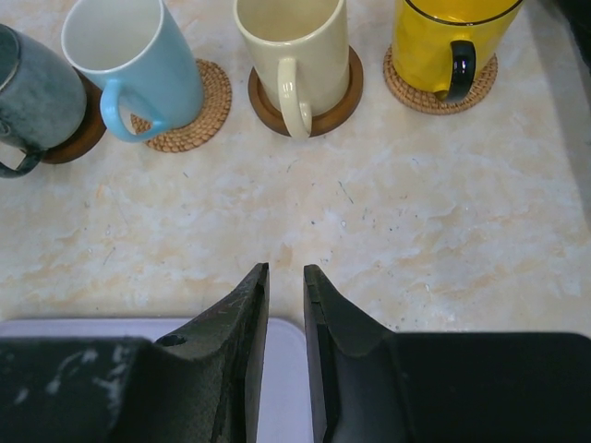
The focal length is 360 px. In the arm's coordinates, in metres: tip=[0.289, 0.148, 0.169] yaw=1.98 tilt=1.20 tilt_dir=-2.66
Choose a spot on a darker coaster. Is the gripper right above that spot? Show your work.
Darker coaster: pixel (90, 129)
Spot straight below the gripper: (324, 308)
Error right in the picture ≈ -0.229 m
Error up in the picture ≈ 0.178 m
Picture right, in the arm's axes = (cos(yaw), sin(yaw)) = (cos(1.98), sin(1.98)) = (-0.398, 0.917)
Picture up, in the arm's axes = (-sin(yaw), cos(yaw)) = (-0.917, -0.398)
Move = error right × picture right + error up × picture up = -0.229 × (-0.398, 0.917) + 0.178 × (-0.917, -0.398) = (-0.072, -0.281) m
Goal = tip + move = (0.289, 0.148) + (-0.072, -0.281) = (0.217, -0.133) m
Distance to move = √((-0.072)² + (-0.281)²) = 0.290 m
Lined up (within 0.02 m)? 0.290 ≥ 0.02, so no
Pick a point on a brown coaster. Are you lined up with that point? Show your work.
Brown coaster: pixel (329, 120)
Spot straight below the gripper: (324, 308)
Error right in the picture ≈ 0.011 m
Error up in the picture ≈ 0.163 m
Picture right, in the arm's axes = (cos(yaw), sin(yaw)) = (cos(1.98), sin(1.98)) = (-0.398, 0.917)
Picture up, in the arm's axes = (-sin(yaw), cos(yaw)) = (-0.917, -0.398)
Move = error right × picture right + error up × picture up = 0.011 × (-0.398, 0.917) + 0.163 × (-0.917, -0.398) = (-0.154, -0.055) m
Goal = tip + move = (0.289, 0.148) + (-0.154, -0.055) = (0.135, 0.093) m
Distance to move = √((-0.154)² + (-0.055)²) = 0.164 m
Lined up (within 0.02 m)? 0.164 ≥ 0.02, so no
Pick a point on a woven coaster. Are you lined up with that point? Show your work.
Woven coaster: pixel (183, 138)
Spot straight below the gripper: (324, 308)
Error right in the picture ≈ -0.131 m
Error up in the picture ≈ 0.161 m
Picture right, in the arm's axes = (cos(yaw), sin(yaw)) = (cos(1.98), sin(1.98)) = (-0.398, 0.917)
Picture up, in the arm's axes = (-sin(yaw), cos(yaw)) = (-0.917, -0.398)
Move = error right × picture right + error up × picture up = -0.131 × (-0.398, 0.917) + 0.161 × (-0.917, -0.398) = (-0.095, -0.184) m
Goal = tip + move = (0.289, 0.148) + (-0.095, -0.184) = (0.194, -0.036) m
Distance to move = √((-0.095)² + (-0.184)²) = 0.207 m
Lined up (within 0.02 m)? 0.207 ≥ 0.02, so no
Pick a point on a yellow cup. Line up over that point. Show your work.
Yellow cup: pixel (446, 39)
Spot straight below the gripper: (324, 308)
Error right in the picture ≈ 0.098 m
Error up in the picture ≈ 0.171 m
Picture right, in the arm's axes = (cos(yaw), sin(yaw)) = (cos(1.98), sin(1.98)) = (-0.398, 0.917)
Picture up, in the arm's axes = (-sin(yaw), cos(yaw)) = (-0.917, -0.398)
Move = error right × picture right + error up × picture up = 0.098 × (-0.398, 0.917) + 0.171 × (-0.917, -0.398) = (-0.196, 0.022) m
Goal = tip + move = (0.289, 0.148) + (-0.196, 0.022) = (0.093, 0.170) m
Distance to move = √((-0.196)² + 0.022²) = 0.197 m
Lined up already (within 0.02 m)? 0.197 ≥ 0.02, so no
